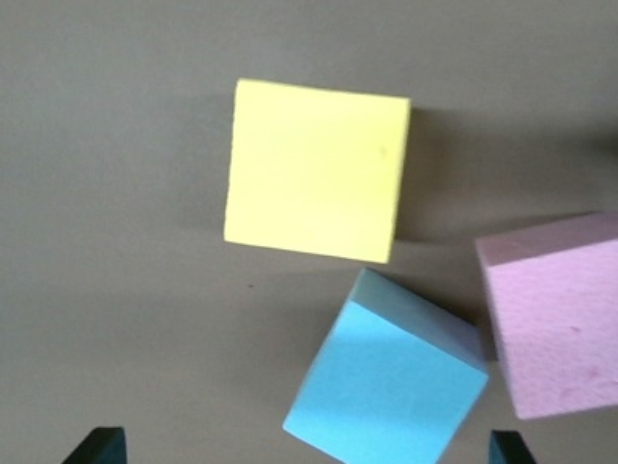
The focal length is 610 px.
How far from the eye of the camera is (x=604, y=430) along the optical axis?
275 millimetres

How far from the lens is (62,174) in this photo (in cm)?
30.3

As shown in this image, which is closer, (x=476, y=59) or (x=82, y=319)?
(x=476, y=59)

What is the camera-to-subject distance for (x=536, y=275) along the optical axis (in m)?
0.211

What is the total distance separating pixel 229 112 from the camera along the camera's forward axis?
284 millimetres

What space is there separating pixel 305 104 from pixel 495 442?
130 millimetres

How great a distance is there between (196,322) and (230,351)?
0.86 inches

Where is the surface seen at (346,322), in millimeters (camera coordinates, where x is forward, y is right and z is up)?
(227, 14, -34)

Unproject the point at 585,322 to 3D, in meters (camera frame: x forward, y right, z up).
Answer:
(0.209, 0.098, -0.032)

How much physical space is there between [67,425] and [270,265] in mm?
141

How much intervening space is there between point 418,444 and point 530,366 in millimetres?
51

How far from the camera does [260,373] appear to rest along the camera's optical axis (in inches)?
11.85

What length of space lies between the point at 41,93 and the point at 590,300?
10.23 inches

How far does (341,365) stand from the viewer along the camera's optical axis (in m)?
0.229

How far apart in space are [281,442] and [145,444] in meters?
0.071

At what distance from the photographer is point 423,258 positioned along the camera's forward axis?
0.279 metres

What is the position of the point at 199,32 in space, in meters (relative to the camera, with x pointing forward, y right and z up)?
(0.281, -0.049, 0.091)

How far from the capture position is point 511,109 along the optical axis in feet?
0.858

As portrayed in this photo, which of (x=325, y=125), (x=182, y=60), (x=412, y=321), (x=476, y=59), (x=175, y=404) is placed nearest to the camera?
(x=325, y=125)

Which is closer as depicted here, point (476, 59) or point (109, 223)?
point (476, 59)

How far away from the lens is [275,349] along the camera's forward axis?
0.977ft

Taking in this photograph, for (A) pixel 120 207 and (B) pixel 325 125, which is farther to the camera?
(A) pixel 120 207

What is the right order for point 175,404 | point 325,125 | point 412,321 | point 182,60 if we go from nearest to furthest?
1. point 325,125
2. point 412,321
3. point 182,60
4. point 175,404
